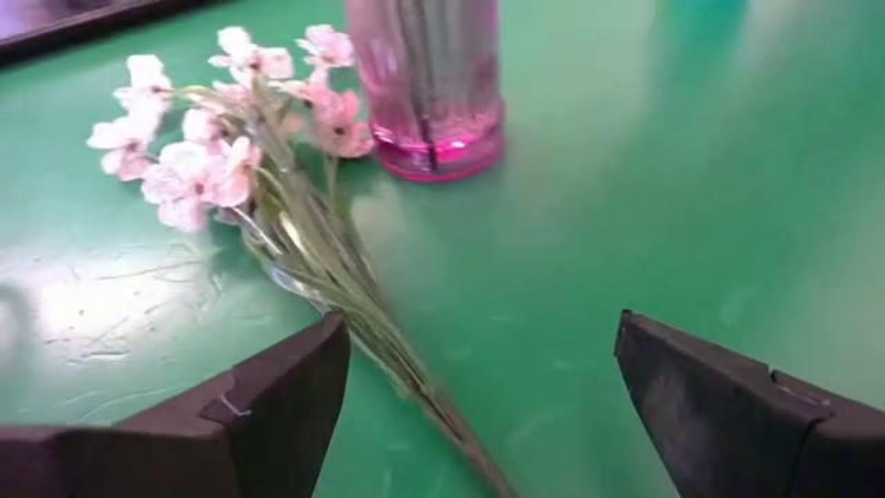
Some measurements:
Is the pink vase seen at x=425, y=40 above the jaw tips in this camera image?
Yes.
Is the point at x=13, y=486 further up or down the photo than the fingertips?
In the photo, the point at x=13, y=486 appears further down.
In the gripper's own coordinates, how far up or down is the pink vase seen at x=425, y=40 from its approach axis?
Go 2.9 inches up.
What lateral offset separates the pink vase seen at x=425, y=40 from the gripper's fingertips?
I'd say 0.7 inches left.
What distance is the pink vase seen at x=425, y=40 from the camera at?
Maybe 6.6 inches.
